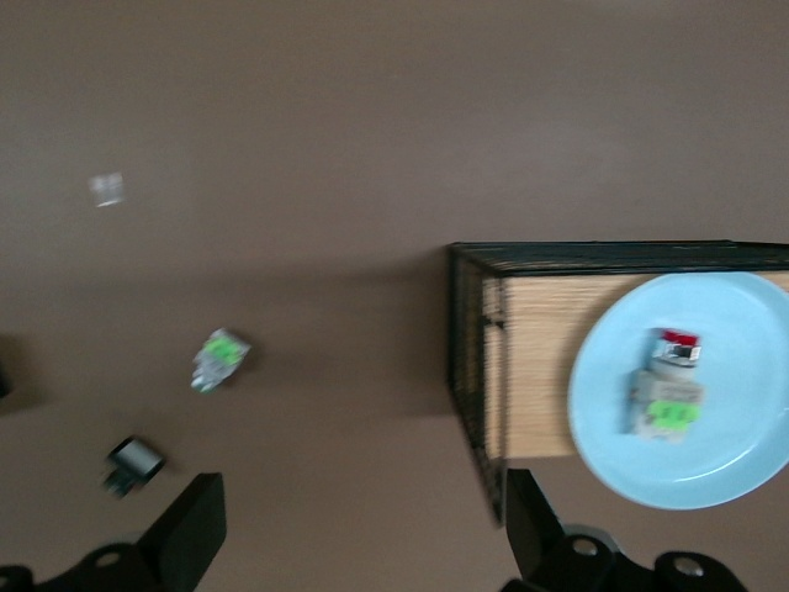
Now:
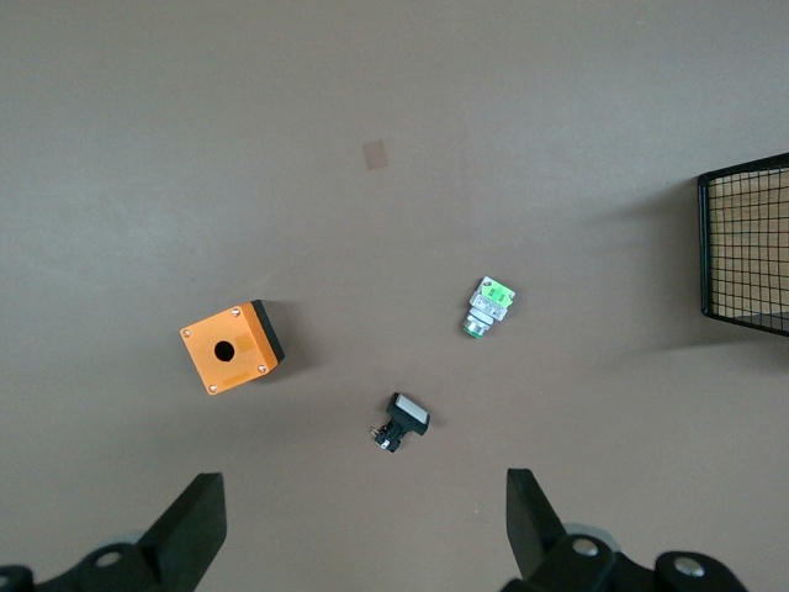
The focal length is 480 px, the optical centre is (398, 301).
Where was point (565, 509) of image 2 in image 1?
[304, 563]
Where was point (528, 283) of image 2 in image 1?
[266, 338]
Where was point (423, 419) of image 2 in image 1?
[148, 470]
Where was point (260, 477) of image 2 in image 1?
out of view
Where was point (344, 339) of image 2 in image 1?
[77, 378]
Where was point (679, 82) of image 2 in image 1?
[433, 145]
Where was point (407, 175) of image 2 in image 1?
[142, 215]
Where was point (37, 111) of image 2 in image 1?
out of view
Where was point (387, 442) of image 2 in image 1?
[116, 486]
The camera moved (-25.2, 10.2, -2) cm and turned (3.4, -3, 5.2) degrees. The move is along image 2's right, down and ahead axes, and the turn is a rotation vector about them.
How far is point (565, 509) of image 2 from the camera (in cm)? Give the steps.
In image 1: (304, 563)
Lens distortion: small
Corrected for the turn = (304, 563) rotated by (-3.4, 3, -5.2) degrees = (353, 606)
Parallax in x = 353 - 565 = -212 px
Pixels from centre = 353 - 398 = -45 px
Depth = (focal length * move right - pixels from centre * move ahead) / parallax = (480 * (-25.2) - (-45) * (-2)) / (-212) = (-12096 - 90) / (-212) = -12186 / (-212) = 57.5 cm
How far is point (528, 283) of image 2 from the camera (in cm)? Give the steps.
In image 1: (266, 338)
Lens distortion: small
Corrected for the turn = (266, 338) rotated by (-3.4, 3, -5.2) degrees = (297, 377)
Parallax in x = 297 - 528 = -231 px
Pixels from centre = 297 - 398 = -101 px
Depth = (focal length * move right - pixels from centre * move ahead) / parallax = (480 * (-25.2) - (-101) * (-2)) / (-231) = (-12096 - 202) / (-231) = -12298 / (-231) = 53.2 cm
